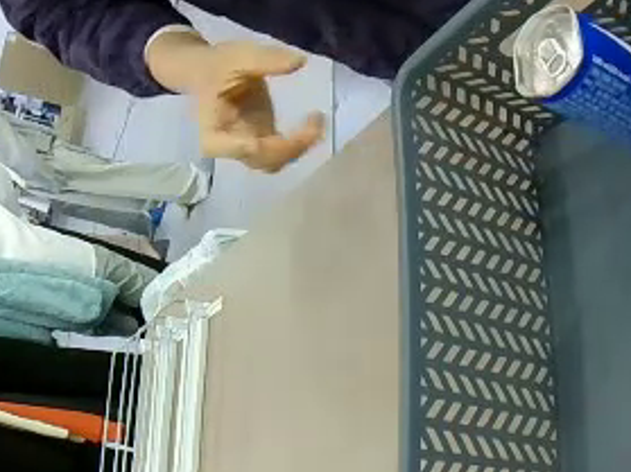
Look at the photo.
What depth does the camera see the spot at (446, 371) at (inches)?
It's about 19.0 in away.
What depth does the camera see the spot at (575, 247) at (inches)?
It's about 21.5 in away.
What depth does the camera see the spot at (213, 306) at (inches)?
It's about 45.1 in away.
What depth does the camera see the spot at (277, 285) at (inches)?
It's about 38.3 in away.
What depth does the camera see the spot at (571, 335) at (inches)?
It's about 20.8 in away.
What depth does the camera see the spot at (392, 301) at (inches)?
It's about 29.3 in away.
